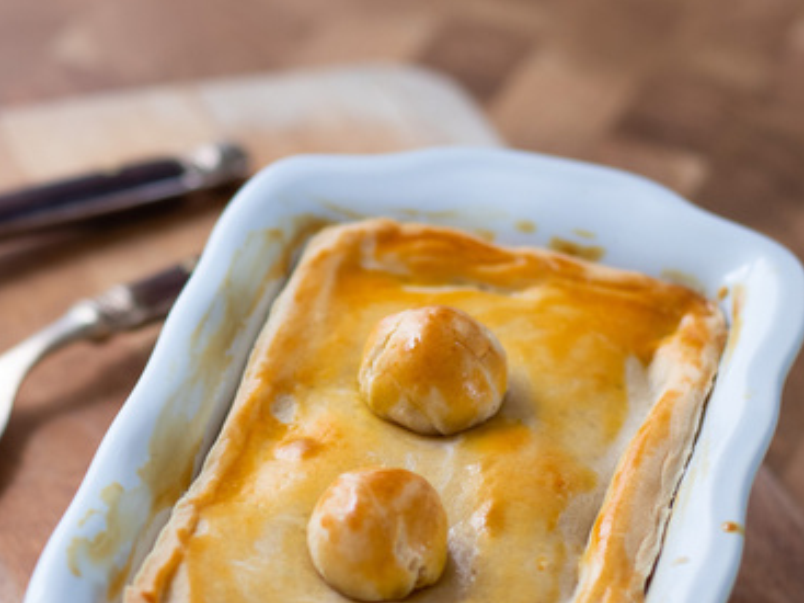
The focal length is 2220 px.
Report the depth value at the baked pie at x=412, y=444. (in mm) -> Somewhere near 415 millimetres.
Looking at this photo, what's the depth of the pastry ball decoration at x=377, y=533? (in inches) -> 14.9 inches, roughly.
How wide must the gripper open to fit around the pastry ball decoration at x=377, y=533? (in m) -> About 0.024 metres, judging by the image.
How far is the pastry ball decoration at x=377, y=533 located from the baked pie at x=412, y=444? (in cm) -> It's about 4.1 centimetres.
